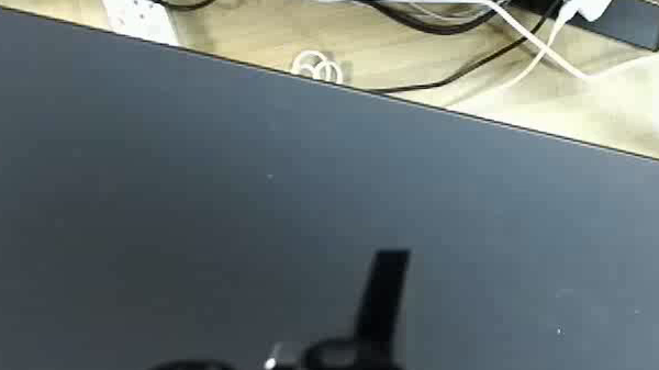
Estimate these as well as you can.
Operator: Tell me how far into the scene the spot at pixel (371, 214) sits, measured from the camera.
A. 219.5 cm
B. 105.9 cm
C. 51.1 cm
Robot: C
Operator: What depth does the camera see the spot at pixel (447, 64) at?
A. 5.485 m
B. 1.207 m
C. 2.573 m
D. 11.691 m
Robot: B
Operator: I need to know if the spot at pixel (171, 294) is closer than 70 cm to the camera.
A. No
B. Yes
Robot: B
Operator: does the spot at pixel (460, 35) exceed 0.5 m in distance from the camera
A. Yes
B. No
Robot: A
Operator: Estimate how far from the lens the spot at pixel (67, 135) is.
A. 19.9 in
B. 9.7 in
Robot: A
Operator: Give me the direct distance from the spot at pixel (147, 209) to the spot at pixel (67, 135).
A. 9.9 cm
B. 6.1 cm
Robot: B
